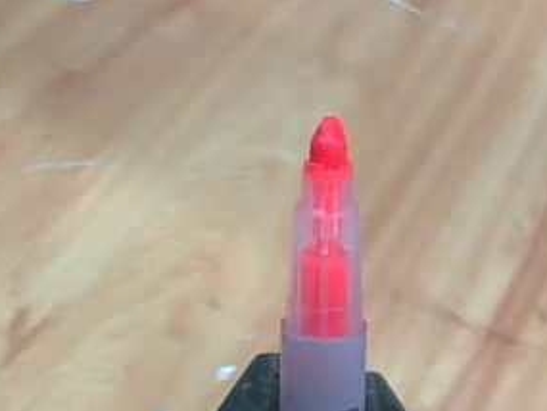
Operator: What's farther from the viewpoint: the spot at (16, 39) or the spot at (225, 331)?
Robot: the spot at (16, 39)
Operator: In this picture, how far from the camera is the spot at (162, 279)?
Robot: about 29.6 cm
Operator: Depth reading at the spot at (526, 166)?
Robot: about 33.2 cm
Operator: How far away from the viewer does the spot at (277, 246) sit?
Robot: about 30.5 cm
Operator: Given 40 cm, is the spot at (440, 229) nearer the camera than that? Return a boolean.
Robot: true
